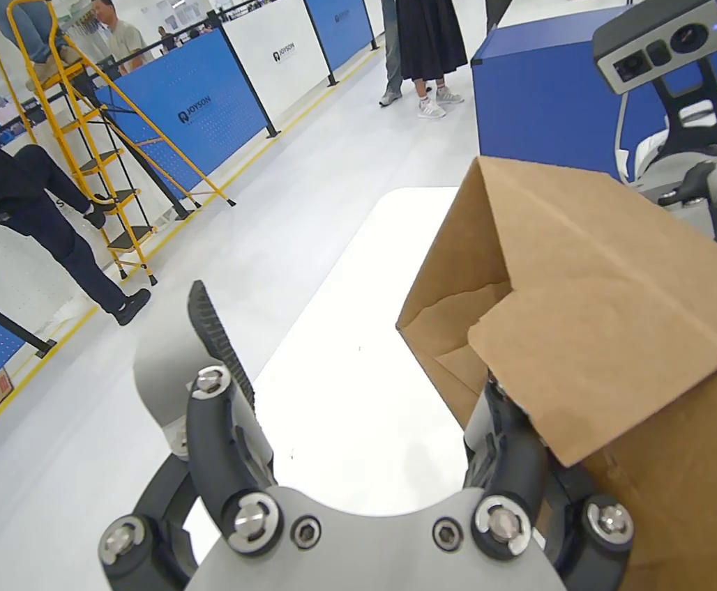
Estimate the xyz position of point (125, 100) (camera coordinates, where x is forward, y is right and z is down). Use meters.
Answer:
(2.052, -1.439, -1.209)

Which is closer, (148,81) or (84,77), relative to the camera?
(84,77)

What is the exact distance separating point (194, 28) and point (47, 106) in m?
1.662

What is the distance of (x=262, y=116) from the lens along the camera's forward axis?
11.238 feet

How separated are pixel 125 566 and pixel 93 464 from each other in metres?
1.861

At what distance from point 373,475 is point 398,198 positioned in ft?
1.886

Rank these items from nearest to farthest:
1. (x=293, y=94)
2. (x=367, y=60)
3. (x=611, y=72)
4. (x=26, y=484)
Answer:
(x=611, y=72), (x=26, y=484), (x=293, y=94), (x=367, y=60)

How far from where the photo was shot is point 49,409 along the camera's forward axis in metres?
1.763

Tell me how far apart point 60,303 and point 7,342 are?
378 mm

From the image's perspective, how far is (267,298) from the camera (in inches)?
69.73

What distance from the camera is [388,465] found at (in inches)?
15.21

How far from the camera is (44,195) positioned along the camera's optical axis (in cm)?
163.1

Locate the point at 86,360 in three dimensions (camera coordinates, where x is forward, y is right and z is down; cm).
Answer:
(195.0, -159.7, 38.0)

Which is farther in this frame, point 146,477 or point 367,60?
point 367,60

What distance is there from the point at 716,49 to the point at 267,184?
2903 mm

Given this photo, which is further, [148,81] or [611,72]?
[148,81]

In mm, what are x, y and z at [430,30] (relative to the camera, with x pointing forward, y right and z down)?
(2228, 491, -1822)

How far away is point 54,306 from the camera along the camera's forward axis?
7.399 ft

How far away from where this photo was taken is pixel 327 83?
4.197m

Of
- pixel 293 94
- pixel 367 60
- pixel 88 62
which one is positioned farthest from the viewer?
pixel 367 60

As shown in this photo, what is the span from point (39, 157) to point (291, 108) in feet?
8.975

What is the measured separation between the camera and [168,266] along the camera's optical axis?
2.390 m

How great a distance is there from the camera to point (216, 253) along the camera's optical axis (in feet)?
7.522
